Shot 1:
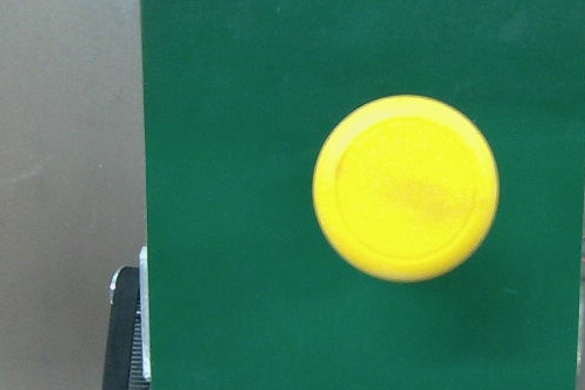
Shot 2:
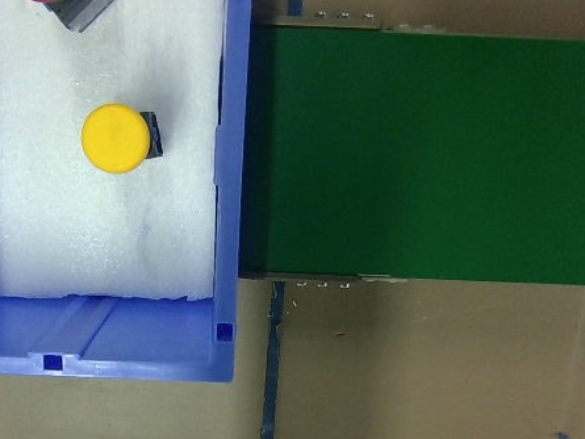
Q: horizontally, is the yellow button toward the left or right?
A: Left
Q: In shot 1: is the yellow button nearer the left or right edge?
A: Right
